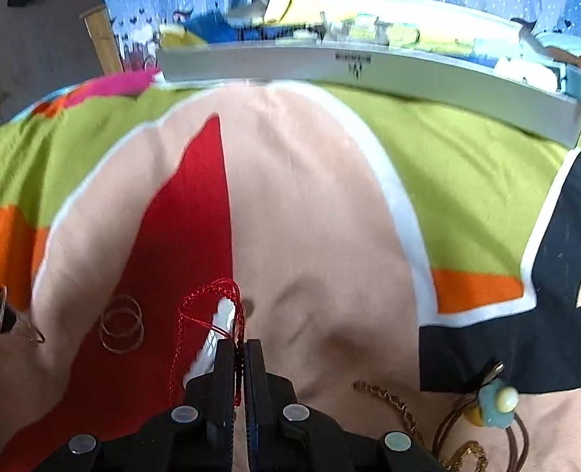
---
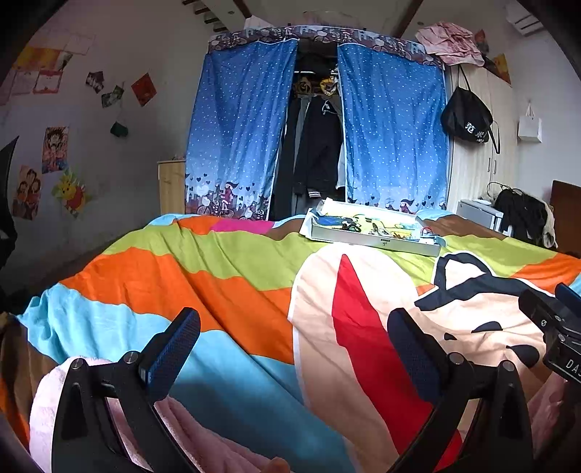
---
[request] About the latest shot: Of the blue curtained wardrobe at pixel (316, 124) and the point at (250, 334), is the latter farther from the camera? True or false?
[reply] false
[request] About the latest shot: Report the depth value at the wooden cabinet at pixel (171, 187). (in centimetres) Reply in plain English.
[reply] The estimated depth of the wooden cabinet at pixel (171, 187) from the camera is 152.7 centimetres.
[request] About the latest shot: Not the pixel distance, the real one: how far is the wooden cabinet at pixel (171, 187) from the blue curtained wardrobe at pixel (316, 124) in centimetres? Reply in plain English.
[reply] Straight-line distance, the wooden cabinet at pixel (171, 187) to the blue curtained wardrobe at pixel (316, 124): 117.9 centimetres.
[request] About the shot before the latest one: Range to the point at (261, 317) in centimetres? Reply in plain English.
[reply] The point at (261, 317) is at a depth of 17.6 centimetres.
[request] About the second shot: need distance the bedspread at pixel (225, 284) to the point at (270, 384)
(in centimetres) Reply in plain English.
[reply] Between the bedspread at pixel (225, 284) and the point at (270, 384), the distance is 24.5 centimetres.
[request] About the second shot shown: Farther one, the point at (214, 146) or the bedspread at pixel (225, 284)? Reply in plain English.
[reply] Of the point at (214, 146) and the bedspread at pixel (225, 284), the more distant from the viewpoint is the point at (214, 146).
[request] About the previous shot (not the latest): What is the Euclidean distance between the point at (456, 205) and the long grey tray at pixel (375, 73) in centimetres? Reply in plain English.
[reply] Between the point at (456, 205) and the long grey tray at pixel (375, 73), the distance is 10.0 centimetres.
